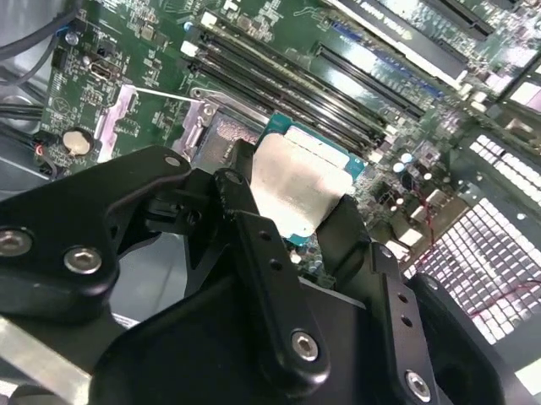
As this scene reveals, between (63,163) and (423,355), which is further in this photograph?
(63,163)

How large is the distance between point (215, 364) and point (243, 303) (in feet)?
0.053

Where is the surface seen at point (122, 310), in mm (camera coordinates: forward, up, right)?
(219, -73, -96)

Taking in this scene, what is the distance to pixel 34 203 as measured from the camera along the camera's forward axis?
0.068 meters

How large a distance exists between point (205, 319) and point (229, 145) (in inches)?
7.96

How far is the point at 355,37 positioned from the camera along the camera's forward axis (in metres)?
0.217

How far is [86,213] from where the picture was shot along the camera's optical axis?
72mm

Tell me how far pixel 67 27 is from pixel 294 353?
0.252 metres

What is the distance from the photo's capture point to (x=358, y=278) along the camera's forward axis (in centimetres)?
11.3

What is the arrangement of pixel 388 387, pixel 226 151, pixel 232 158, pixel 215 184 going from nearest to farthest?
pixel 388 387 < pixel 215 184 < pixel 232 158 < pixel 226 151

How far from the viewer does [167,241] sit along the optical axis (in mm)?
287

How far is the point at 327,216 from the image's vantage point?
0.499ft

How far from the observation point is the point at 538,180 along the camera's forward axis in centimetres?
18.5

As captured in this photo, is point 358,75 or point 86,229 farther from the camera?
point 358,75

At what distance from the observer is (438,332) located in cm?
10.0

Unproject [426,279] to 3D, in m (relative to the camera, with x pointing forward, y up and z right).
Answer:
(0.114, -0.027, 0.054)

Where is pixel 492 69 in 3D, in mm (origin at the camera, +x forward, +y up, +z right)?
(228, 90, 154)

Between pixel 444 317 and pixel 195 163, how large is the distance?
20.8 centimetres

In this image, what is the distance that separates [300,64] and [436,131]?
0.380 ft

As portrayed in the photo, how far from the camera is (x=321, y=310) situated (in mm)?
84

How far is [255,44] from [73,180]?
0.581ft

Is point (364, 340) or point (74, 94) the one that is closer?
point (364, 340)

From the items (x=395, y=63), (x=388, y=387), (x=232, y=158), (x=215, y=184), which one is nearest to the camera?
(x=388, y=387)
